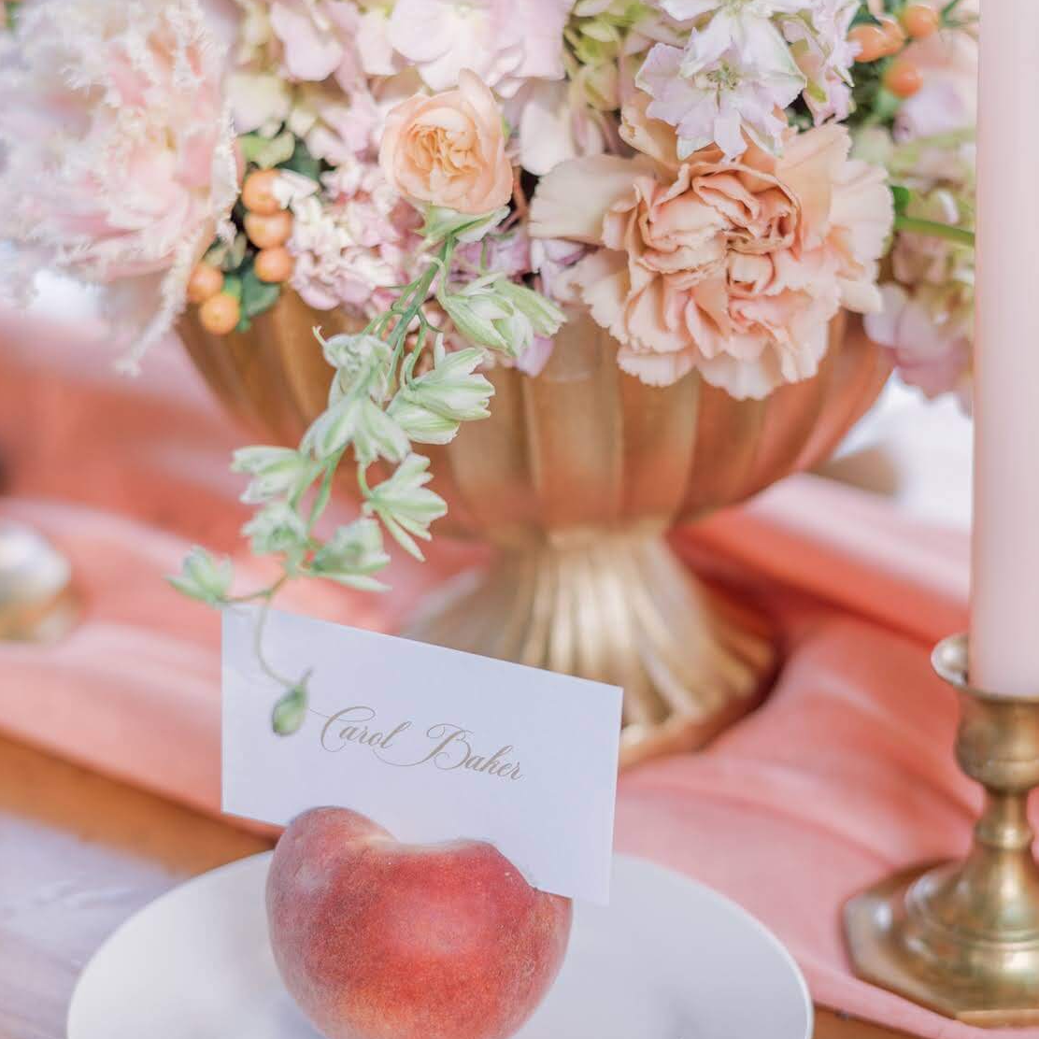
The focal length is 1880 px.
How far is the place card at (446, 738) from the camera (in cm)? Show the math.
Opposite edges: (220, 710), (615, 800)
Real size ≈ 10.8 cm
Apparent size = √((615 − 220)² + (800 − 710)²) = 405 px
Depth = focal length × real size / apparent size = 1880 × 10.8 / 405 = 50.1 cm
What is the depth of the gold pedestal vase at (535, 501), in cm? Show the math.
Opposite edges: (175, 329), (890, 360)
Real size ≈ 26.0 cm
Apparent size = √((890 − 175)² + (360 − 329)²) = 716 px
Depth = focal length × real size / apparent size = 1880 × 26.0 / 716 = 68.3 cm
